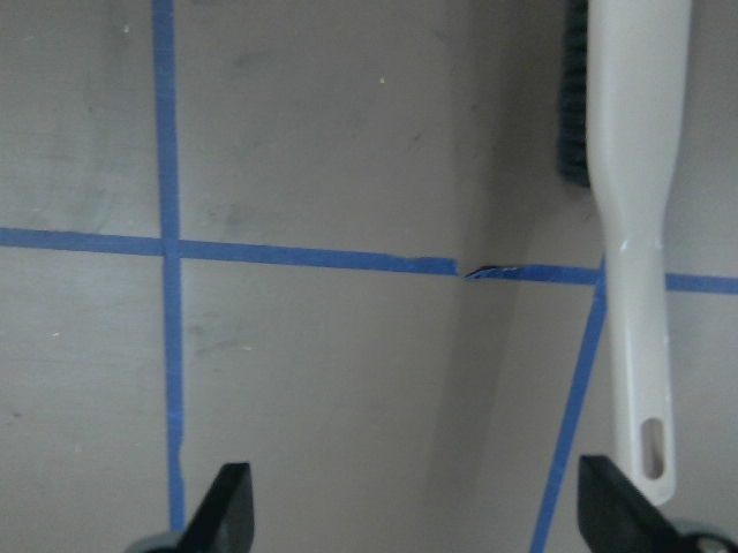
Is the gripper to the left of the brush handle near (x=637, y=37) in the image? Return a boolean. True
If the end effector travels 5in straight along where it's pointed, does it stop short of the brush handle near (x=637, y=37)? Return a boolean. False
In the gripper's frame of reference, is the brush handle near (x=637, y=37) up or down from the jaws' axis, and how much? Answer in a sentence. The gripper's vertical error to the brush handle near (x=637, y=37), expressed in its own frame, is 5.8in up.
